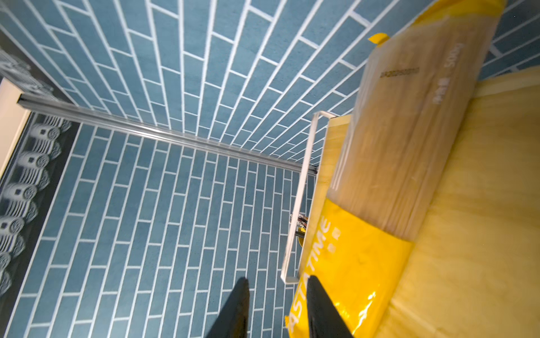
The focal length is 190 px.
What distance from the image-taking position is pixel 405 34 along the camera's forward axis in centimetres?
15.0

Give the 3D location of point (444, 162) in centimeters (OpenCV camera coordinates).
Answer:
(11.5, -0.7, 12.6)

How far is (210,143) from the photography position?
2.237ft

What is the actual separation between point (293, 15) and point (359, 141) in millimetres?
203

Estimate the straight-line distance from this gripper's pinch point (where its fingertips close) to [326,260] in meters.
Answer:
0.092

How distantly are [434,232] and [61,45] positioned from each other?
1.933ft

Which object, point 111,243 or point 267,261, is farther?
point 267,261

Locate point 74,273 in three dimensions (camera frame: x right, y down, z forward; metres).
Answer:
(-0.517, 0.243, 0.495)

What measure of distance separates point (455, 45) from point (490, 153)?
7.1 centimetres

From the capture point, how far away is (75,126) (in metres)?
0.548

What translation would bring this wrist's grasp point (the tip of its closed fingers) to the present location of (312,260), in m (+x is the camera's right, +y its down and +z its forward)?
(0.040, 0.030, 0.092)

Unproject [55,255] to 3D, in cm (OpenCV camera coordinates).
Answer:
(-55.7, 19.5, 48.6)

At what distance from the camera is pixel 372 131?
0.515ft

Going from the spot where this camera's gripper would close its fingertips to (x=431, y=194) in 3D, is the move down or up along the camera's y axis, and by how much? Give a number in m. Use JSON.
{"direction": "up", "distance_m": 0.037}

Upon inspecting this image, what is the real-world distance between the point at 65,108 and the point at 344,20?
724mm

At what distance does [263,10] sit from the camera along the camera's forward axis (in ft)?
0.837

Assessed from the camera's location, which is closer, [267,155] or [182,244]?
[182,244]

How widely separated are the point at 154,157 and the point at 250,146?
1.048 feet

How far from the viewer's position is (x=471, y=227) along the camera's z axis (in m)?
0.107

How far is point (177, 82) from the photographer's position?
40.8 centimetres

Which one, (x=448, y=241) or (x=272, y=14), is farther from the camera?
(x=272, y=14)

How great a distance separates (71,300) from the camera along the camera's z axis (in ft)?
1.590

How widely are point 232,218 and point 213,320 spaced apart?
0.986 feet

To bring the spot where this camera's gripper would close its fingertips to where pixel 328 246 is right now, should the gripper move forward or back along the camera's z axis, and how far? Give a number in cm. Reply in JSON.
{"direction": "forward", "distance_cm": 7.7}

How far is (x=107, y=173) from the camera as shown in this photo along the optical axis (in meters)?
0.559

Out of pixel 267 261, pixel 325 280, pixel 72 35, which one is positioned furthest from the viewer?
pixel 267 261

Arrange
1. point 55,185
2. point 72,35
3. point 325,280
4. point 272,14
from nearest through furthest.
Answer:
1. point 325,280
2. point 272,14
3. point 72,35
4. point 55,185
